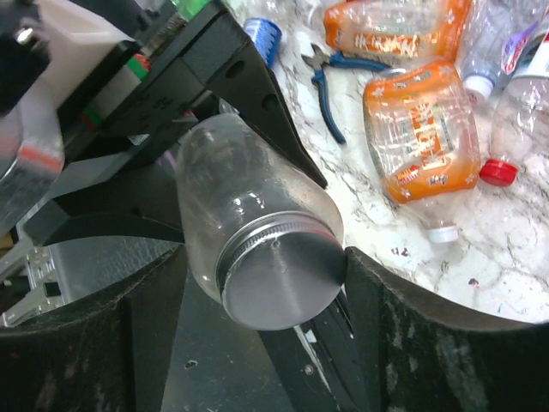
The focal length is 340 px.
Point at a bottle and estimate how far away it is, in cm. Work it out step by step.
Pixel: (418, 112)
Edge pixels: (404, 65), (448, 241)
Span in the image = sqrt((448 - 404)^2 + (241 - 65)^2) = 181 px
Actual span ≈ 19.9 cm
Distance from the camera = focal length * actual span / span in the image = 340 * 19.9 / 181 = 37.4 cm
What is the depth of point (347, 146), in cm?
45.7
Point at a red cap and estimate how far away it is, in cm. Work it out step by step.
Pixel: (496, 172)
Edge pixels: (494, 184), (502, 161)
Span in the image = sqrt((502 - 494)^2 + (184 - 161)^2) = 24 px
Actual span ≈ 2.4 cm
Distance from the camera = focal length * actual span / span in the image = 340 * 2.4 / 24 = 34.0 cm
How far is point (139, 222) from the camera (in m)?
0.165
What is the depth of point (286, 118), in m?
0.156
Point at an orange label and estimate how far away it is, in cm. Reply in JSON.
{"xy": [352, 33], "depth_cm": 43.0}
